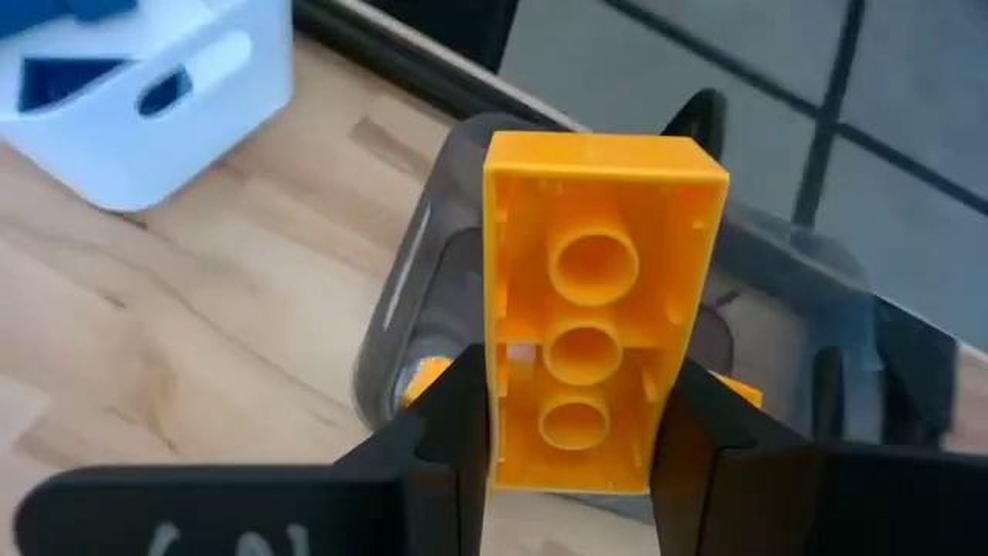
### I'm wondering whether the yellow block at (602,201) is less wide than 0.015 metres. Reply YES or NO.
NO

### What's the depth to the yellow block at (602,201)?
0.073 metres

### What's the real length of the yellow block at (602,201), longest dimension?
0.064 metres

